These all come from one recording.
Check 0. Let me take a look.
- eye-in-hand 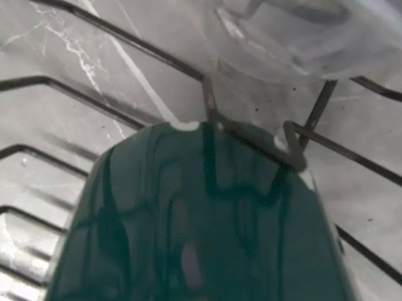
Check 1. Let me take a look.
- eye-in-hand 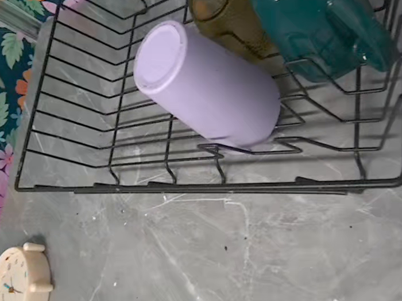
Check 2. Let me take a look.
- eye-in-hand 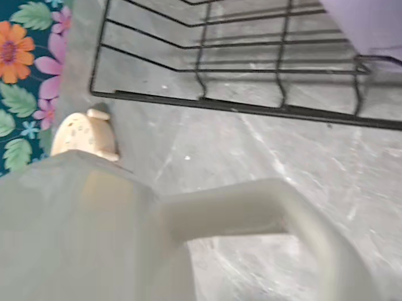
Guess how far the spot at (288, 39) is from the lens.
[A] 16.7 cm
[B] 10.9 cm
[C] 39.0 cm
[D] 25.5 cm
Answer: C
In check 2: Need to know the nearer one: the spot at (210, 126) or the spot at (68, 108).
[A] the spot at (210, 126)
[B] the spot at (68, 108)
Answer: A
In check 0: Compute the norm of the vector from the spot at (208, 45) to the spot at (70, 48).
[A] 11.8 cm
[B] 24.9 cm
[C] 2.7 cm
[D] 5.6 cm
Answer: D
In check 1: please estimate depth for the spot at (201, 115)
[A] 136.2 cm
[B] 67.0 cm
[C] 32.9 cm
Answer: C
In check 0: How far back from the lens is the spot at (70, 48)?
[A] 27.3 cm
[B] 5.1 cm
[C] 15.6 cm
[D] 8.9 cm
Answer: C
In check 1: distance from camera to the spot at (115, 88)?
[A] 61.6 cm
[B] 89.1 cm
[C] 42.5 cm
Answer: A
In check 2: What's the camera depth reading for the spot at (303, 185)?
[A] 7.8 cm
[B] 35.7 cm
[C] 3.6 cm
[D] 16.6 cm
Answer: B
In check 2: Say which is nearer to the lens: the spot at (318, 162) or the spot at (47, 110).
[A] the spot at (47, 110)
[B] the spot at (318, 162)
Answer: B
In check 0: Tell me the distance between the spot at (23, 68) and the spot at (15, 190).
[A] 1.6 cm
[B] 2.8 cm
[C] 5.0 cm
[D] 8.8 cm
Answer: C
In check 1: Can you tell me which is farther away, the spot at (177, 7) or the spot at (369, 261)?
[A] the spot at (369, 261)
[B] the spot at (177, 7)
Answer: B
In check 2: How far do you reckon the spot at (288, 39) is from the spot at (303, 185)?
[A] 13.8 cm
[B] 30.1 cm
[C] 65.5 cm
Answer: A
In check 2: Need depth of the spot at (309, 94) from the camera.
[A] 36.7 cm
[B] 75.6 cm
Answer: A
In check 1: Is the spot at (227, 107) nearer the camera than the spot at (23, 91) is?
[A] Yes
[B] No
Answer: A
